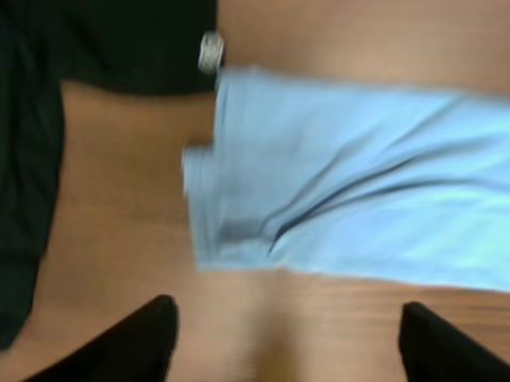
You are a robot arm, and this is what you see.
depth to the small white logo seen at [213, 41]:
12 inches
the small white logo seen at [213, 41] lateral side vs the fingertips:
left
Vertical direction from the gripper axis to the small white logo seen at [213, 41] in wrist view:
up
